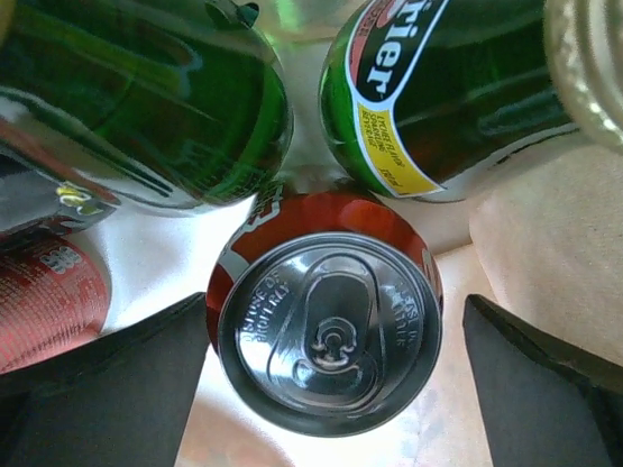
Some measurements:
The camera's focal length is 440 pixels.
Taking x to grow rightward, would the offset dx = x_object - x_centre for the bottle located at (x=434, y=89) be positive or negative? Answer: positive
If the arm adds an item to the left end of the row formed by the bottle located at (x=434, y=89) and the red can located at (x=326, y=290), which one does it go next to, the bottle located at (x=434, y=89) or the red can located at (x=326, y=290)? Answer: the red can
